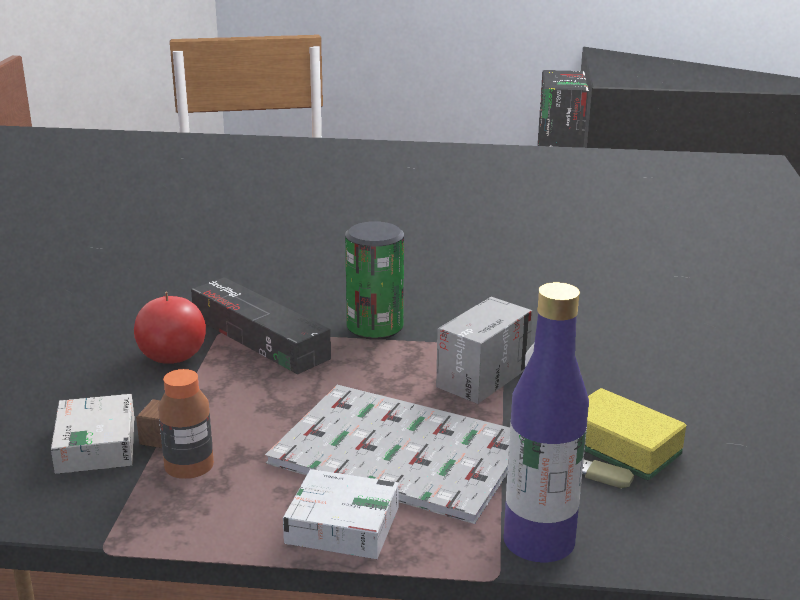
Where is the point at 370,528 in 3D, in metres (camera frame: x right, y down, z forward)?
(-0.024, 0.185, 0.852)

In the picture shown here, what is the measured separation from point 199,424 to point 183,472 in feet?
0.166

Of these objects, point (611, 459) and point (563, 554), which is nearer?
point (563, 554)

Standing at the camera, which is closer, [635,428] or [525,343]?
[635,428]

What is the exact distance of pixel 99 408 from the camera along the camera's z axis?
1.015 metres

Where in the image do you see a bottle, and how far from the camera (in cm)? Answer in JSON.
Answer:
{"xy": [185, 426], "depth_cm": 93.5}

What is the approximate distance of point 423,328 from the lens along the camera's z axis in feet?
4.042

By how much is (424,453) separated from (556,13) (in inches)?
111.41

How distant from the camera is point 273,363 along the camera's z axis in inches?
45.38

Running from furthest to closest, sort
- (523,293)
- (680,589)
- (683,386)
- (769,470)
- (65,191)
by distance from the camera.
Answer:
(65,191) → (523,293) → (683,386) → (769,470) → (680,589)

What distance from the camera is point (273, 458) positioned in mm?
976

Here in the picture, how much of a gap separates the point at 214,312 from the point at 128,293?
0.162 m

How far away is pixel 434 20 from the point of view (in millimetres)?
3821

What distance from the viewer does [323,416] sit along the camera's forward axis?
103.7cm

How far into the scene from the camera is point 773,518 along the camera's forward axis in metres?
0.914

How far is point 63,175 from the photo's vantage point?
67.33 inches

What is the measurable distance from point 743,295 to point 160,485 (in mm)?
764

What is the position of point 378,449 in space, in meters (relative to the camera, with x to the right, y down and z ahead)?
(-0.020, 0.140, 0.986)
